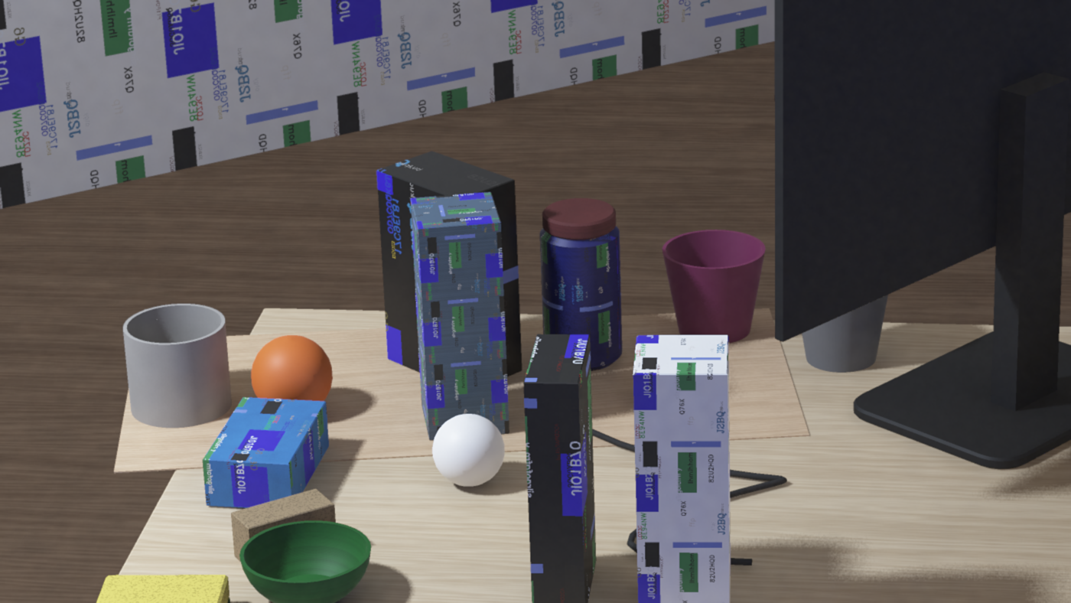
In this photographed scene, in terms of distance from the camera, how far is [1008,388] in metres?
2.394

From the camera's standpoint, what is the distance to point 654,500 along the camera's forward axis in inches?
81.18

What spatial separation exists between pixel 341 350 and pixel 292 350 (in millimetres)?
155

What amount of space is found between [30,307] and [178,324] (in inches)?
88.70

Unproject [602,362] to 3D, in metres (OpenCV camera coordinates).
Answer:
(0.057, 0.052, 2.510)

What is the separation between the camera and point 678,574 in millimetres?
2084

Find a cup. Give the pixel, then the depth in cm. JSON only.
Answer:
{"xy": [714, 281], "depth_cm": 252.2}

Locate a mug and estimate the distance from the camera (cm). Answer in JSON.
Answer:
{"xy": [177, 365], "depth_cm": 241.8}

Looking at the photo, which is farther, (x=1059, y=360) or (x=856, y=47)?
(x=1059, y=360)

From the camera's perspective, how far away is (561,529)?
2.104 metres

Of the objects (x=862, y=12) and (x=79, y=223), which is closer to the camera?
(x=862, y=12)

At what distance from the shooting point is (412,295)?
98.36 inches

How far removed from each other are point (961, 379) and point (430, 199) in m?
0.468

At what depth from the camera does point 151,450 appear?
240.3 centimetres

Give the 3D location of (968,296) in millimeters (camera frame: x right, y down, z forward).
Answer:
(675, -8, 4602)

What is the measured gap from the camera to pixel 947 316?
453.4 centimetres

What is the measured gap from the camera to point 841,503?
89.73 inches

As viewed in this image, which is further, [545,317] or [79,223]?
[79,223]

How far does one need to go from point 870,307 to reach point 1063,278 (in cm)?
225.1
